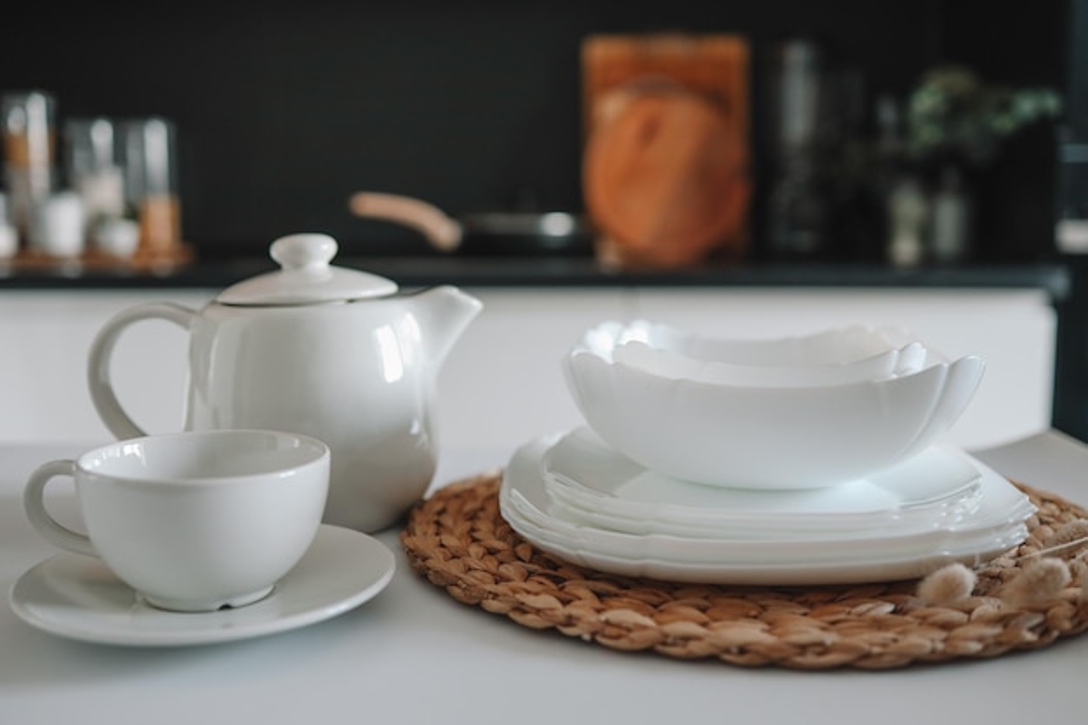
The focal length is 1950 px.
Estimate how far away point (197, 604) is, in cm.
88.2
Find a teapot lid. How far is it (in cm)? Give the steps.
Position in the image: (306, 277)
Edges: (219, 292), (395, 282)
Size in pixels = sqrt((395 - 219)^2 + (292 - 282)^2) = 176 px
Real size ≈ 9.5 cm
Depth = focal length * real size / size in pixels = 1950 * 9.5 / 176 = 105.3 cm
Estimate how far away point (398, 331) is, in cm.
105.9
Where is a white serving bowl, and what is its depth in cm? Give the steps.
Position in the image: (765, 416)
Edges: (577, 405), (956, 419)
Size in pixels = sqrt((956 - 577)^2 + (419 - 405)^2) = 379 px
Real size ≈ 17.9 cm
Depth = focal length * real size / size in pixels = 1950 * 17.9 / 379 = 92.1 cm
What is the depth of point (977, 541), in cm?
91.1
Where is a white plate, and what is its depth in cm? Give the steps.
Position in the image: (760, 557)
Edges: (504, 515), (1021, 541)
Size in pixels = sqrt((1021 - 504)^2 + (541 - 515)^2) = 518 px
Real size ≈ 24.1 cm
Depth = focal length * real size / size in pixels = 1950 * 24.1 / 518 = 90.7 cm
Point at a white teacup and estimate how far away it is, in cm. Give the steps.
Position in the image: (193, 513)
Edges: (30, 517), (322, 506)
Size in pixels = sqrt((322 - 30)^2 + (517 - 506)^2) = 292 px
Real size ≈ 13.2 cm
Depth = focal length * real size / size in pixels = 1950 * 13.2 / 292 = 88.2 cm
